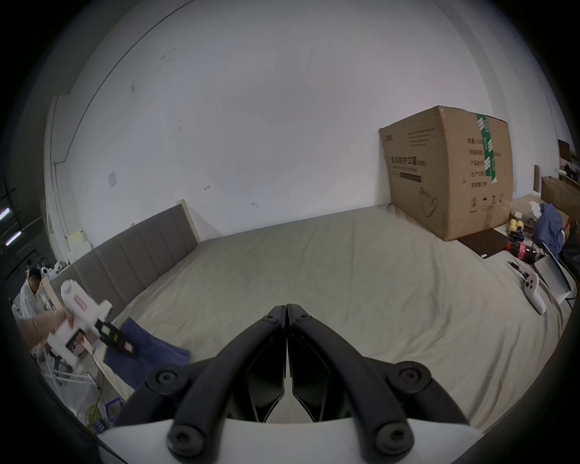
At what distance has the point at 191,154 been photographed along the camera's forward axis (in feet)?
3.476

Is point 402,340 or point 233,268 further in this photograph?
point 233,268

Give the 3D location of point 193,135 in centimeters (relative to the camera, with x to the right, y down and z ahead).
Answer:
(-70.8, -71.0, 100.3)

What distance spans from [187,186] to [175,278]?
0.751 meters

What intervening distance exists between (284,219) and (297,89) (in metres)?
0.880

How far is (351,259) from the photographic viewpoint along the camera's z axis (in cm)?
57.2

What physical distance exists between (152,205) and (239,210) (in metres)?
0.929

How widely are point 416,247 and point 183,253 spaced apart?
137.3 centimetres

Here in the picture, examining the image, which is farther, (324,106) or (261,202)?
(261,202)

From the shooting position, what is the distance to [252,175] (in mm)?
1087

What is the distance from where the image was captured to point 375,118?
83.7cm

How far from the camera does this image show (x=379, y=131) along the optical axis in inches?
34.28

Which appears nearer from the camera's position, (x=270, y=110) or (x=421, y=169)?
(x=421, y=169)

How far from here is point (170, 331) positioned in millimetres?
411

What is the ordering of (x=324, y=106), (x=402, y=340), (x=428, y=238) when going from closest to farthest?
(x=402, y=340) < (x=428, y=238) < (x=324, y=106)

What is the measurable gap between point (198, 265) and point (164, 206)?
0.834 meters

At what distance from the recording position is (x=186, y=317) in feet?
1.555

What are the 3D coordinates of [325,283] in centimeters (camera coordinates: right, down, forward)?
(10.7, 15.4, 49.9)

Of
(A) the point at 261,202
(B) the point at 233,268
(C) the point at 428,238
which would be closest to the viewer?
(C) the point at 428,238

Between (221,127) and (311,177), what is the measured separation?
70.8cm

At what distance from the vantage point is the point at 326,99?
0.835 meters

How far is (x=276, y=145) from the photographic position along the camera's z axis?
993 mm

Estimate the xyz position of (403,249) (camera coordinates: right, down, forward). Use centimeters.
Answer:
(40.6, 6.2, 53.0)
